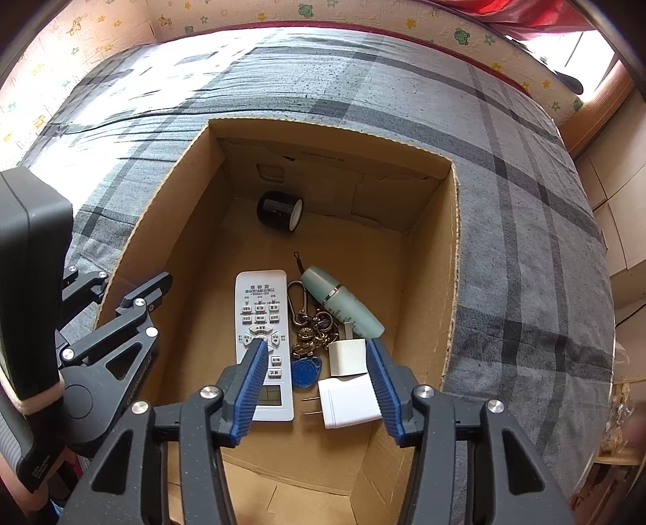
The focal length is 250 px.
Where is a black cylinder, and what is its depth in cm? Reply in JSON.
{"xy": [279, 210], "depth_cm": 23.3}
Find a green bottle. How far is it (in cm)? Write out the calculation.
Pixel: (343, 307)
Edge pixels: (332, 314), (352, 293)
Span in the image = √((352 - 332)² + (314 - 293)²) = 29 px
True span ≈ 2.5 cm
Distance from the camera = focal length · true span / span in the image = 250 · 2.5 / 29 = 21.6 cm
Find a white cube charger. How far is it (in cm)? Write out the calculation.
Pixel: (347, 358)
Edge pixels: (345, 322), (348, 375)
Span in the image = √((348 - 345)² + (375 - 322)²) = 53 px
True span ≈ 4.4 cm
Distance from the camera = focal length · true span / span in the image = 250 · 4.4 / 53 = 20.8 cm
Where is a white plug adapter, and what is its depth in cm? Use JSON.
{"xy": [349, 398], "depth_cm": 17.9}
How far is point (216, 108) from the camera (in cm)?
34.9
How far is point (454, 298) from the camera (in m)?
0.122
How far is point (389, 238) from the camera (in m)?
0.258
